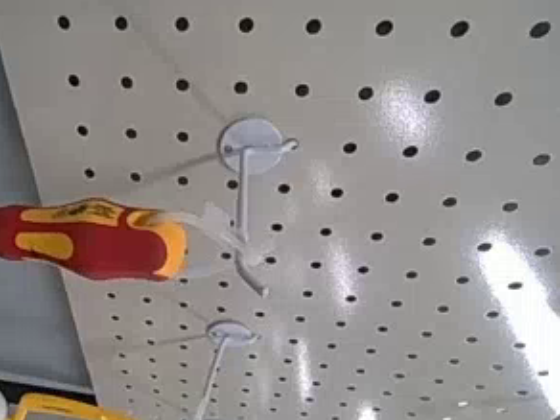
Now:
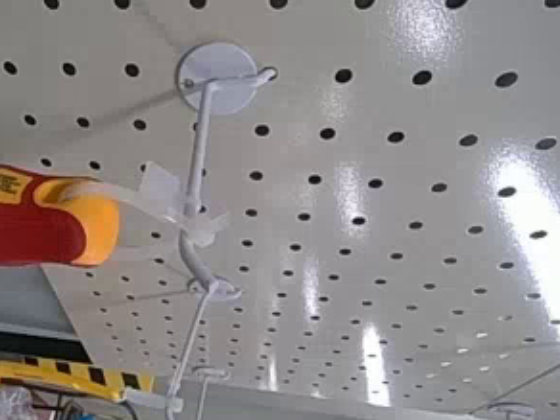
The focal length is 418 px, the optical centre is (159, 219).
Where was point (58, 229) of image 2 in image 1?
[147, 245]
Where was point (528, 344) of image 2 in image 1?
[522, 397]
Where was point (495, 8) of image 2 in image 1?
[460, 104]
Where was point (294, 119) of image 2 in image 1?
[310, 180]
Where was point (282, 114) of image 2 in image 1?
[301, 175]
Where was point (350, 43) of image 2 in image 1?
[354, 123]
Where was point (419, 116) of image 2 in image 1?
[409, 180]
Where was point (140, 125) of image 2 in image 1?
[183, 181]
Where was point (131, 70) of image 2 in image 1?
[182, 136]
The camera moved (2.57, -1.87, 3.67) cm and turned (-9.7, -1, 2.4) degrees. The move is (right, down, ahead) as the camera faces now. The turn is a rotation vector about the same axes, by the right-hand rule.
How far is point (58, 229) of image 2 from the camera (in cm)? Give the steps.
Same point in image 1: (147, 245)
Lens distortion: small
Corrected for the turn = (147, 245) rotated by (9.7, 1, -2.4) degrees = (154, 174)
Shift in x = 154 - 58 = 96 px
Pixels from centre = 154 - 159 = -5 px
Depth = (focal length × move right - pixels from centre × move ahead) / shift = (418 × 2.57 - (-5) × 3.67) / 96 = (1074.26 - (-18.35)) / 96 = 1092.61 / 96 = 11.4 cm
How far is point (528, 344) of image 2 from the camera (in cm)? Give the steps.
Same point in image 1: (522, 397)
Lens distortion: small
Corrected for the turn = (522, 397) rotated by (9.7, 1, -2.4) degrees = (521, 306)
Shift in y = 306 - 344 = -38 px
Pixels from centre = 306 - 219 = 87 px
Depth = (focal length × move down - pixels from centre × move ahead) / shift = (418 × (-1.87) - 87 × 3.67) / (-38) = (-781.66 - 319.29) / (-38) = -1100.95 / (-38) = 29.0 cm
